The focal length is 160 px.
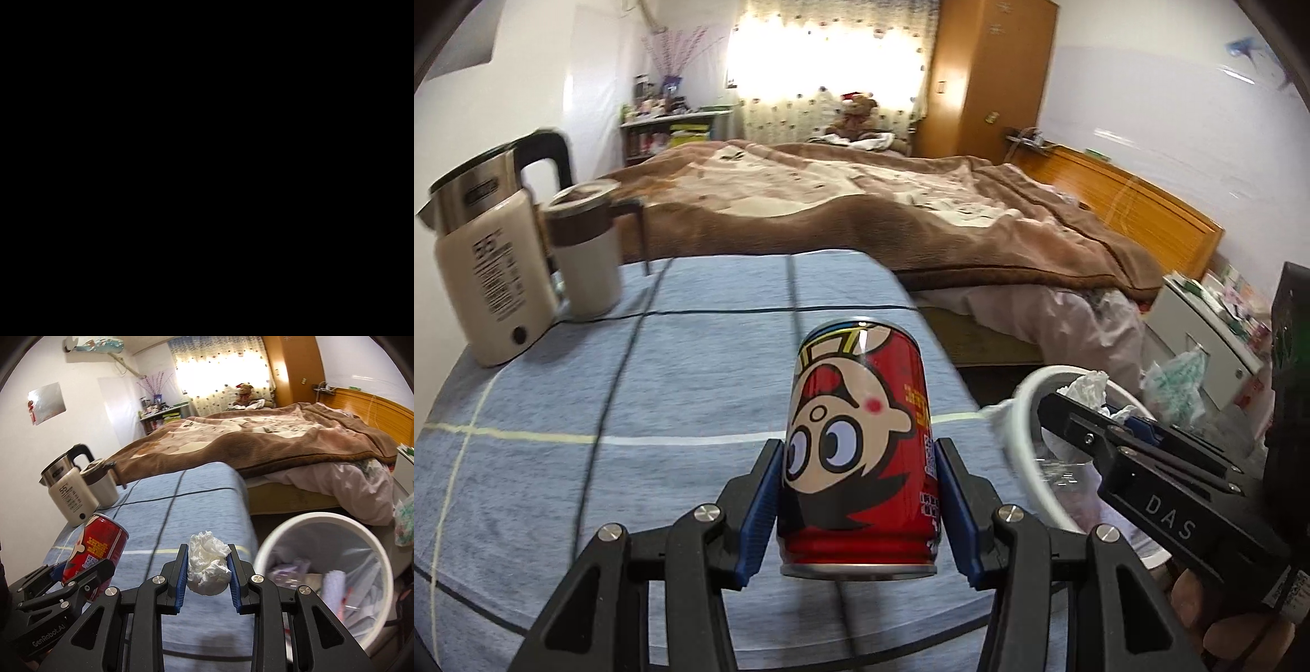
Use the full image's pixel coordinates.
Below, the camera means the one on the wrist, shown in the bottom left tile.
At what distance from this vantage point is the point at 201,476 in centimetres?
40.9

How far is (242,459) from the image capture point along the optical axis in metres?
0.550

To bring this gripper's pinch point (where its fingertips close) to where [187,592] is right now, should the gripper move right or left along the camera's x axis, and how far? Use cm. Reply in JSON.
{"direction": "left", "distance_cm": 2.5}

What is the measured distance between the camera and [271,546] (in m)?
0.206

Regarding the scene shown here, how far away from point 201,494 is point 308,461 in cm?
41.2

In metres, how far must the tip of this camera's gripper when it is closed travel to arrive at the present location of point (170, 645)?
0.129

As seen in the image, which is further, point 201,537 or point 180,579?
point 201,537

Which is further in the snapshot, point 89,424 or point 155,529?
point 89,424

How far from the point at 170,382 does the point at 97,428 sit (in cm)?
154.7

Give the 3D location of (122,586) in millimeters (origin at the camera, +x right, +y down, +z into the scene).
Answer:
(-134, 122, 207)

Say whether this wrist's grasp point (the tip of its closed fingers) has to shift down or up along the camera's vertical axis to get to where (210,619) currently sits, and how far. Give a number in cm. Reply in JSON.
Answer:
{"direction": "down", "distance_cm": 9.1}

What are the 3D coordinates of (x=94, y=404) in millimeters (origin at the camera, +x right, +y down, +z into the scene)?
(-1284, -1215, 1183)

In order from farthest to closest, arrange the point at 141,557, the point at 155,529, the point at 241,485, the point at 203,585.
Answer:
the point at 241,485, the point at 155,529, the point at 141,557, the point at 203,585

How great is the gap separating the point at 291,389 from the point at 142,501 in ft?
6.683

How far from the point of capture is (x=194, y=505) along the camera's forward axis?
12.75 inches

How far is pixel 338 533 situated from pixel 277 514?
44.7cm

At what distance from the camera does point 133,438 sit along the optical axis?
1984mm

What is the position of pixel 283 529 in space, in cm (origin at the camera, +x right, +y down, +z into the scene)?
(11.7, 2.9, 22.2)

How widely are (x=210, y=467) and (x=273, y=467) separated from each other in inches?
9.04

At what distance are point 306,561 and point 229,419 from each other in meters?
1.516

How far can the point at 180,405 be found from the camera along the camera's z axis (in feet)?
7.146

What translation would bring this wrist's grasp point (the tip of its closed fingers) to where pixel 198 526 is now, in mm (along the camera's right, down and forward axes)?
(-14, -8, 145)

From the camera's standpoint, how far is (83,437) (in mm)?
1142

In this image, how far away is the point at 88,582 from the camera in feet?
0.293

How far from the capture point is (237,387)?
1.959 metres

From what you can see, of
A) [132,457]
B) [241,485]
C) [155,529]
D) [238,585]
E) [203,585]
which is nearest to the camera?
[238,585]

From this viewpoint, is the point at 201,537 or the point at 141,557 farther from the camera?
the point at 141,557
